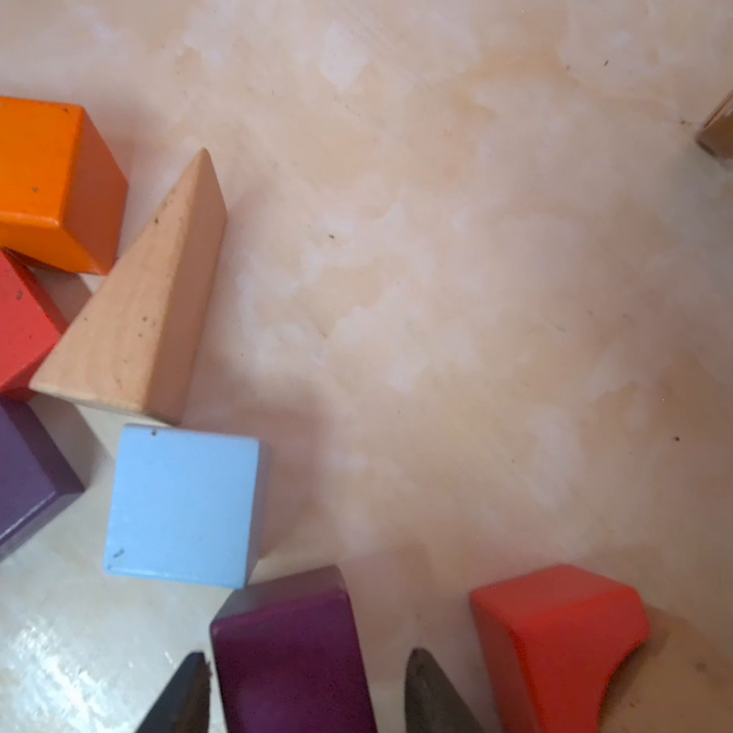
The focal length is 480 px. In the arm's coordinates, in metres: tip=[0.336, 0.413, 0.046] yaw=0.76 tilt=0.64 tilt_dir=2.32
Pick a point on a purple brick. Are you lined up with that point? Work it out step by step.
Purple brick: pixel (293, 677)
Where the gripper would land if lowered straight down: (305, 679)
Gap right in the image ≈ -0.003 m
Gap up in the image ≈ 0.000 m
Image right, in the arm's axes = (cos(yaw), sin(yaw)) = (cos(0.76), sin(0.76)) = (0.725, 0.689)
Image up, in the arm's axes = (-sin(yaw), cos(yaw)) = (-0.689, 0.725)
Move = gap right × image right + gap up × image up = -0.003 × (0.725, 0.689) + 0.000 × (-0.689, 0.725) = (-0.002, -0.002) m
New position = tip + move = (0.336, 0.413) + (-0.002, -0.002) = (0.334, 0.411) m
Distance to move = √((-0.002)² + (-0.002)²) = 0.003 m
Lined up (within 0.02 m)? 0.003 < 0.02, so yes
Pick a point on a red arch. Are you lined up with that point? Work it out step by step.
Red arch: pixel (554, 661)
Where the gripper would land if lowered straight down: (305, 679)
Gap right in the image ≈ 0.051 m
Gap up in the image ≈ 0.003 m
Image right, in the arm's axes = (cos(yaw), sin(yaw)) = (cos(0.76), sin(0.76)) = (0.725, 0.689)
Image up, in the arm's axes = (-sin(yaw), cos(yaw)) = (-0.689, 0.725)
Move = gap right × image right + gap up × image up = 0.051 × (0.725, 0.689) + 0.003 × (-0.689, 0.725) = (0.035, 0.037) m
New position = tip + move = (0.336, 0.413) + (0.035, 0.037) = (0.371, 0.450) m
Distance to move = √(0.035² + 0.037²) = 0.051 m
Lined up (within 0.02 m)? 0.051 ≥ 0.02, so no
